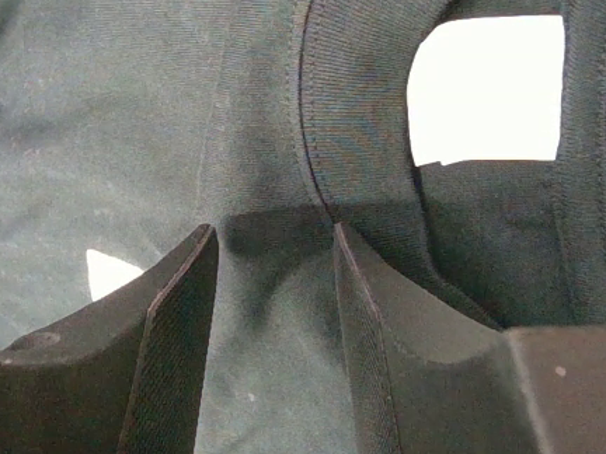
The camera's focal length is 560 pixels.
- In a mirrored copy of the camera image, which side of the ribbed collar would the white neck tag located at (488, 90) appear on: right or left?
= left
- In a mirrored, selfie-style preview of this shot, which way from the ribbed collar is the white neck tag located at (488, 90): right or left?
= left
